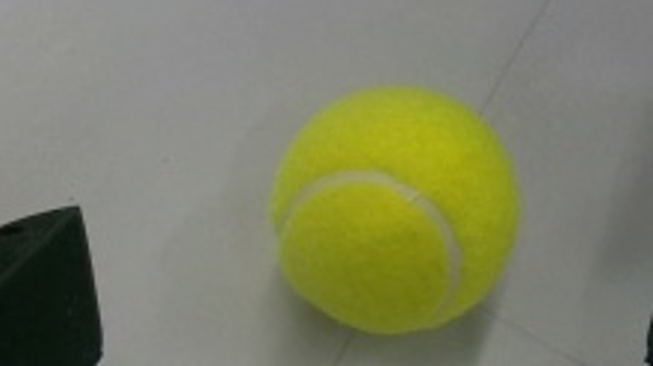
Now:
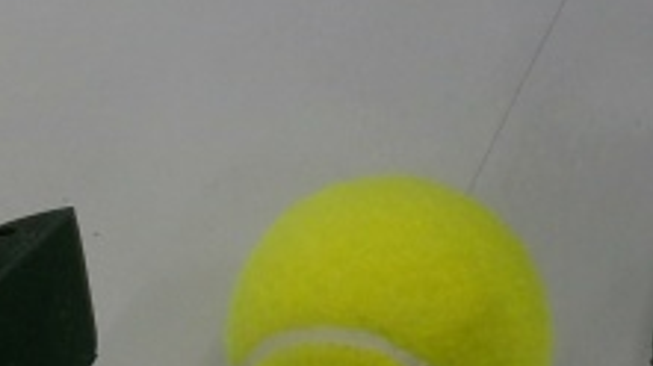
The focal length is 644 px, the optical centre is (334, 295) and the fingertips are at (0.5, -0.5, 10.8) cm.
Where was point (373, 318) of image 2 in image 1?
[380, 161]
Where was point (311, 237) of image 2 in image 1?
[336, 117]
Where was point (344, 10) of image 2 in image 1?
[361, 3]
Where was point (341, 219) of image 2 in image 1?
[357, 104]
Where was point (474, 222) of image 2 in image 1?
[456, 108]
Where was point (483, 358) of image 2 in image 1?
[460, 192]
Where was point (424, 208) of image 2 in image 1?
[420, 96]
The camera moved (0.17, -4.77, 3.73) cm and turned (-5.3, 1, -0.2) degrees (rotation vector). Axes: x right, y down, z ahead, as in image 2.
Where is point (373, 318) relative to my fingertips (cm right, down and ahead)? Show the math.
Same point in image 1: (380, 161)
Lens distortion: small
Without the rotation = (380, 161) rotated by (5.3, -1, 0.2) degrees = (370, 98)
Disparity in y = 98 − 318 = -220 px
Pixels from centre = 98 − 295 = -197 px
Depth = (focal length × move down − pixels from centre × move ahead) / disparity = (644 × (-4.77) − (-197) × 3.73) / (-220) = (-3071.88 − (-734.81)) / (-220) = -2337.07 / (-220) = 10.6 cm
Right of the camera = (x − centre x) × depth / focal length = (373 − 334) × 10.6 / 644 = 0.6 cm
Down from the camera = (y − centre y) × depth / focal length = (318 − 295) × 10.6 / 644 = 0.4 cm
Offset = (right, down, depth) − fingertips = (0.6, 0.4, 10.6) − (0.5, -0.5, 10.8) = (0.1, 0.9, -0.2) cm
Between the fingers? yes
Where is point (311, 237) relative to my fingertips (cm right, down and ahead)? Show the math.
Same point in image 1: (336, 117)
Lens distortion: small
Without the rotation = (336, 117) rotated by (5.3, -1, 0.2) degrees = (325, 51)
Disparity in y = 51 − 237 = -186 px
Pixels from centre = 51 − 295 = -244 px
Depth = (focal length × move down − pixels from centre × move ahead) / disparity = (644 × (-4.77) − (-244) × 3.73) / (-186) = (-3071.88 − (-910.12)) / (-186) = -2161.76 / (-186) = 11.6 cm
Right of the camera = (x − centre x) × depth / focal length = (311 − 334) × 11.6 / 644 = -0.4 cm
Down from the camera = (y − centre y) × depth / focal length = (237 − 295) × 11.6 / 644 = -1.0 cm
Offset = (right, down, depth) − fingertips = (-0.4, -1.0, 11.6) − (0.5, -0.5, 10.8) = (-0.9, -0.5, 0.8) cm
Between the fingers? maybe
